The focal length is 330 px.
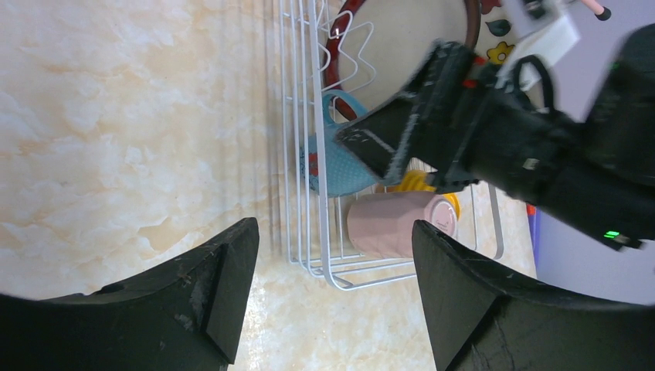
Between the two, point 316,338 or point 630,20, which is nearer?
point 316,338

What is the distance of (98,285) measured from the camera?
28.1 cm

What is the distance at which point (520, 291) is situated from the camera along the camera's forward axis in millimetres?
71

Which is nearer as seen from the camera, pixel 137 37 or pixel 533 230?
pixel 137 37

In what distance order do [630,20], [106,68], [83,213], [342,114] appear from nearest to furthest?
[83,213] → [106,68] → [342,114] → [630,20]

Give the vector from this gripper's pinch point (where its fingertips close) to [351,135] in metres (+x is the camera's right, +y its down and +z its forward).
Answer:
(0.015, -0.059, 0.117)

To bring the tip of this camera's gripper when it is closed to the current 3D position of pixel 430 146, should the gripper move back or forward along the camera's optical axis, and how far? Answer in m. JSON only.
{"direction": "forward", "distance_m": 0.084}

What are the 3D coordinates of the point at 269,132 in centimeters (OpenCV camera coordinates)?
(-7.7, -6.4, 40.2)

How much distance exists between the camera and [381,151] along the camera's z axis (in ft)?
0.810

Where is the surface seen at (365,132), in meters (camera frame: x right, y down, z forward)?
(0.025, -0.041, 0.257)

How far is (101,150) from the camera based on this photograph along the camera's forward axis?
0.296m

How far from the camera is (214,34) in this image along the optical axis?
1.239ft

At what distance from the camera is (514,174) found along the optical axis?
212 millimetres

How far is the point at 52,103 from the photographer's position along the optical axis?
28.0cm

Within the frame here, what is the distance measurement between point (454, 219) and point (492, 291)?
313mm

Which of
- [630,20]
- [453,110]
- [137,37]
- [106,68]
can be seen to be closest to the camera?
[453,110]

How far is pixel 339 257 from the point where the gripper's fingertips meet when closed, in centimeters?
29.0

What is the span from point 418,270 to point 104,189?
286mm

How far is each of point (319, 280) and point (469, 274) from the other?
345 millimetres

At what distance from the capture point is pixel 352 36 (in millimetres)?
456

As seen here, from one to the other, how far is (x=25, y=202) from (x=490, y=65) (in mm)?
356

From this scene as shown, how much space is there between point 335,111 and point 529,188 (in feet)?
0.987

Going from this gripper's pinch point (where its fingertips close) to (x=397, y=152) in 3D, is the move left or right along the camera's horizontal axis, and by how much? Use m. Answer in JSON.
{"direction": "right", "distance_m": 0.044}

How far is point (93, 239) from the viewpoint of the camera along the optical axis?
28.3cm

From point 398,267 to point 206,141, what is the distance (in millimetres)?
323

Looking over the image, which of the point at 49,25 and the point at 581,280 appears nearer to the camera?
the point at 49,25

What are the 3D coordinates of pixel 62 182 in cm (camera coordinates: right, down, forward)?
(-22.7, -0.2, 27.7)
